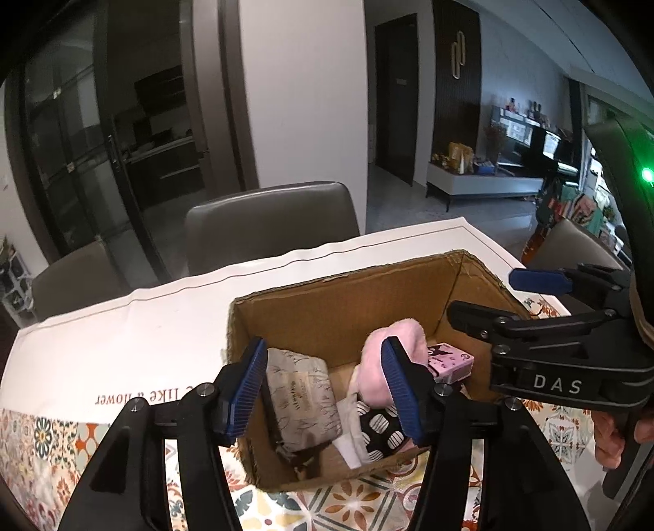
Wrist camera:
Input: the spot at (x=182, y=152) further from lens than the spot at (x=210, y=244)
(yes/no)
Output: Yes.
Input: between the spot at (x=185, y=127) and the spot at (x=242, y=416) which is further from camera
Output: The spot at (x=185, y=127).
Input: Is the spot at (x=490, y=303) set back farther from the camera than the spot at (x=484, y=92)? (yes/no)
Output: No.
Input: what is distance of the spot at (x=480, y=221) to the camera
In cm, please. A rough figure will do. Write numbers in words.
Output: Two hundred two centimetres.
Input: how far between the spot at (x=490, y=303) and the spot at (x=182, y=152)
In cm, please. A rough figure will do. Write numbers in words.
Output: Three hundred twenty-five centimetres.
